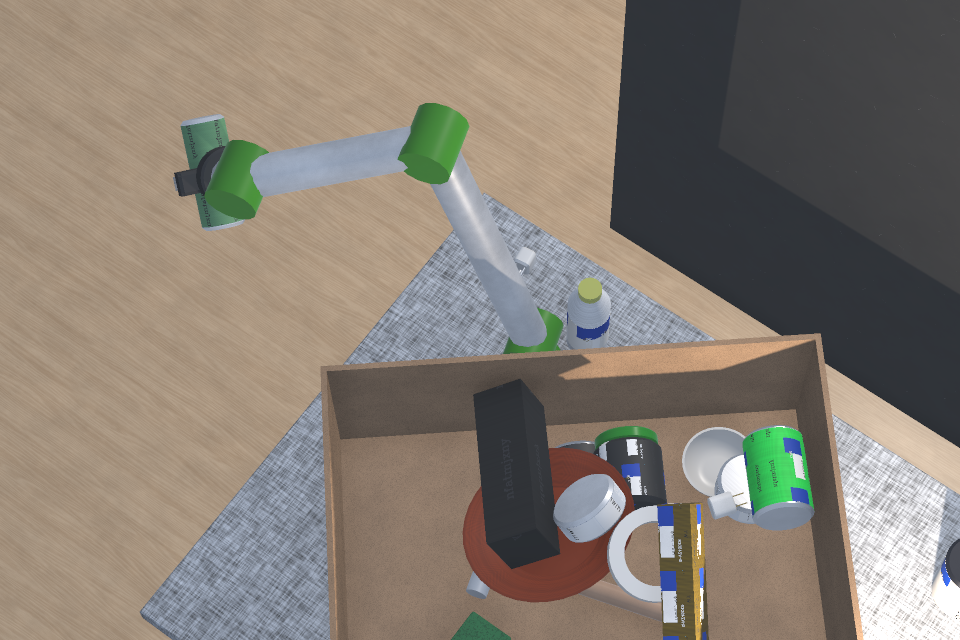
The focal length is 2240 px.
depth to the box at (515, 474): 2.65 metres
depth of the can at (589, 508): 2.62 metres
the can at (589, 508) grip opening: 0.08 metres
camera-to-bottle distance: 2.81 metres
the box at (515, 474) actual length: 0.23 metres
